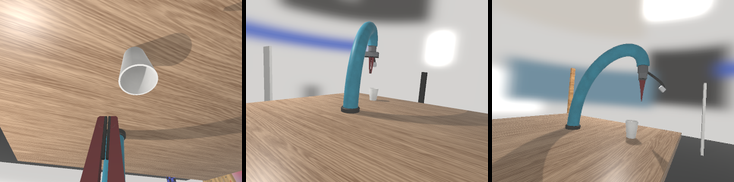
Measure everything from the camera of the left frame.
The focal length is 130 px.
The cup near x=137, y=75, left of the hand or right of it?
right

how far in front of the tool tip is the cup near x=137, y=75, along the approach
around 0.154 m

